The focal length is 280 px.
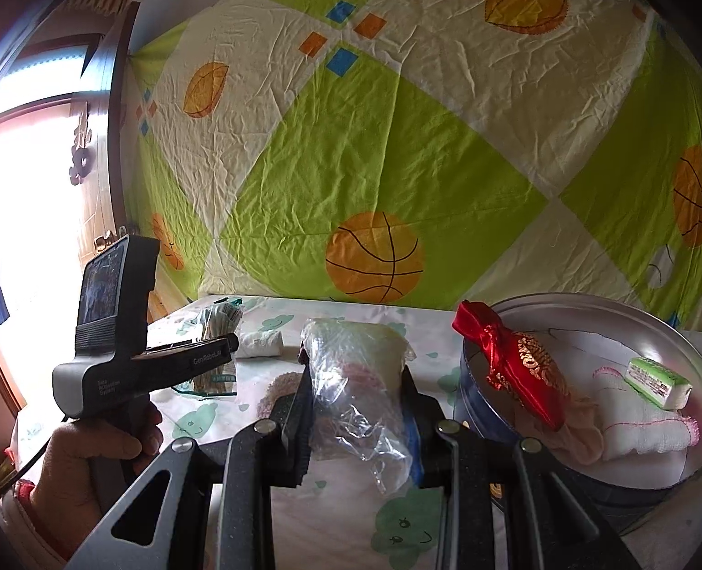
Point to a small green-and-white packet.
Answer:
[656, 381]

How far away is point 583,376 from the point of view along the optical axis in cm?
20.7

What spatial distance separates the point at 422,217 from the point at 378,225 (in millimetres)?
60

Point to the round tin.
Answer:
(479, 375)

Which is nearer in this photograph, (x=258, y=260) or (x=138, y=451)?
(x=138, y=451)

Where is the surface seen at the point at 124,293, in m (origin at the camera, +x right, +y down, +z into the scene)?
(-0.136, 0.003, 0.128)

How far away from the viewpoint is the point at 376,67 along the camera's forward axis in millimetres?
286

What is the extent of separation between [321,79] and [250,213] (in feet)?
0.821

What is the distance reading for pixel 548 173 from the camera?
259 mm

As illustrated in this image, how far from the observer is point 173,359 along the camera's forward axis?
142 mm

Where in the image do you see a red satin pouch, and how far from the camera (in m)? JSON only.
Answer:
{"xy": [510, 356], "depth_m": 0.165}

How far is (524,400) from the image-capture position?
5.61 inches

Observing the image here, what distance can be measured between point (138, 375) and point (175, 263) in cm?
64.2

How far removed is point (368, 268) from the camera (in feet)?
1.354

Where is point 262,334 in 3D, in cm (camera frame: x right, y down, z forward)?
(-11.3, 6.2, 34.3)

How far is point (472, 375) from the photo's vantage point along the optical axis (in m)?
0.162

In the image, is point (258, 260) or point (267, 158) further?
point (258, 260)

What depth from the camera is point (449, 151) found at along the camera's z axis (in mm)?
296

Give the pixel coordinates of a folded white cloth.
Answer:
(633, 424)

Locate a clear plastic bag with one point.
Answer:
[355,378]

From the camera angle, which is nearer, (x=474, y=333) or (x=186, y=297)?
(x=474, y=333)

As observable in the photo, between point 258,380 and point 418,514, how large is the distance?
0.745ft
